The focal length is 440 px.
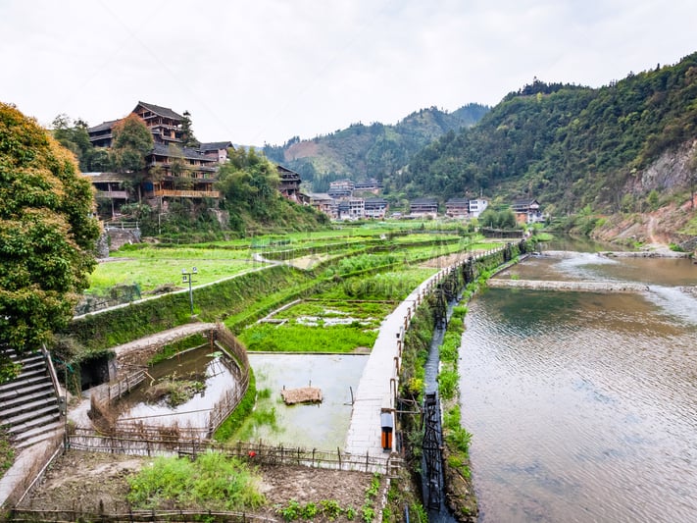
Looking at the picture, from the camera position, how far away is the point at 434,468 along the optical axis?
12.6 meters

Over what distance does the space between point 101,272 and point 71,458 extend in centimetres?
1877

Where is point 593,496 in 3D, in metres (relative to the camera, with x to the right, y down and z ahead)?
(6.84, 6.54, 11.99)

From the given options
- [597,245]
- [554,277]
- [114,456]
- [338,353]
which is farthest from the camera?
[597,245]

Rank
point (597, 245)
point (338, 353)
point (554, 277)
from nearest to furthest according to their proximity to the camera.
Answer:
point (338, 353)
point (554, 277)
point (597, 245)

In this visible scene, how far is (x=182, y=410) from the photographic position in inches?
567

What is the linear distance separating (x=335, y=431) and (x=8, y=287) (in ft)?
29.9

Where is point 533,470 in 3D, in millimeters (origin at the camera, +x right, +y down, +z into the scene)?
(5631, 6341, 13098)

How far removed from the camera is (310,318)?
86.0 ft

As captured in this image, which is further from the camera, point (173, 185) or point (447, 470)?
point (173, 185)

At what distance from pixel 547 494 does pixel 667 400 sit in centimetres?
856

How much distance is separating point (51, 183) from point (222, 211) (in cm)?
3958

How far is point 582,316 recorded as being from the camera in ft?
94.6

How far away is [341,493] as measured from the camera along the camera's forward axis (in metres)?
9.28

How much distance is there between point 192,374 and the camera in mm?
17702

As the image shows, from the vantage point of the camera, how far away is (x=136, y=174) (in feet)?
146

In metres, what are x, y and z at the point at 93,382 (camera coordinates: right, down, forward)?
(-9.06, 4.29, 15.77)

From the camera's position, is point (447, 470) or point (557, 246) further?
point (557, 246)

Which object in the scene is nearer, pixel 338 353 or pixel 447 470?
pixel 447 470

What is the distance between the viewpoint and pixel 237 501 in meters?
8.71

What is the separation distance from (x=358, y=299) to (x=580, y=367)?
49.5 ft

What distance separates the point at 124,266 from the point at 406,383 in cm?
2373

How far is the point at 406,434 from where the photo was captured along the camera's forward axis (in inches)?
499
